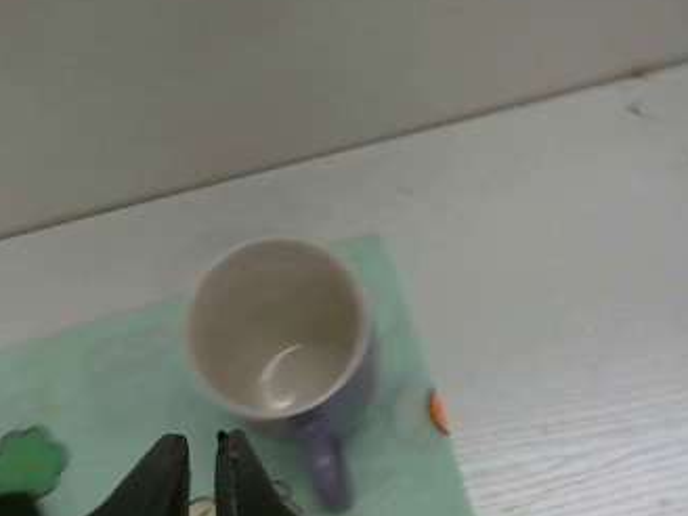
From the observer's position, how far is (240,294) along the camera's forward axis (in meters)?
0.366

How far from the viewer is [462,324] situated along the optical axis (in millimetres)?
445

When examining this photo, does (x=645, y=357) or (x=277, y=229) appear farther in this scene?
(x=277, y=229)

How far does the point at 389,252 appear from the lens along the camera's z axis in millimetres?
467

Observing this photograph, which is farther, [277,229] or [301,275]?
[277,229]

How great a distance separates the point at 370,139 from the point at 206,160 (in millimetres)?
95

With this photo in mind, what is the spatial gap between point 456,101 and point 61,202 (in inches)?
9.27

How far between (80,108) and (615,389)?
0.993 feet

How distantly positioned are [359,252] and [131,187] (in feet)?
0.465

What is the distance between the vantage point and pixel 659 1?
443 millimetres

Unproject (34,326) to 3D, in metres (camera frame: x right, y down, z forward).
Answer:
(-0.184, 0.040, 0.475)

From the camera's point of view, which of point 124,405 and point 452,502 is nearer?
point 452,502

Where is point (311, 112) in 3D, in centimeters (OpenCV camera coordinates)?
(-1.9, -7.8, 46.3)

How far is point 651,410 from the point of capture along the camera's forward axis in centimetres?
41.5

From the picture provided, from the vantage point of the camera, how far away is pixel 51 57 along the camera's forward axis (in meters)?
0.387

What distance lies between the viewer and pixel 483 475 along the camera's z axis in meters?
0.409

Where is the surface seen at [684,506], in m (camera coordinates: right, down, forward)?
(0.156, 0.115, 0.394)

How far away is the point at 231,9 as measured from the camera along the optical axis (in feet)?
1.268

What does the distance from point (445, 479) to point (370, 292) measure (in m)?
0.108

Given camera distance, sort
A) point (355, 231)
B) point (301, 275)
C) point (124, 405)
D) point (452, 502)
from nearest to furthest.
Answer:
point (301, 275) → point (452, 502) → point (124, 405) → point (355, 231)

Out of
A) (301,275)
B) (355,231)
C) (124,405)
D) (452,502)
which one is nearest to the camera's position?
(301,275)

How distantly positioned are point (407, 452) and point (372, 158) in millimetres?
174

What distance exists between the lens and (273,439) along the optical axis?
1.398 ft
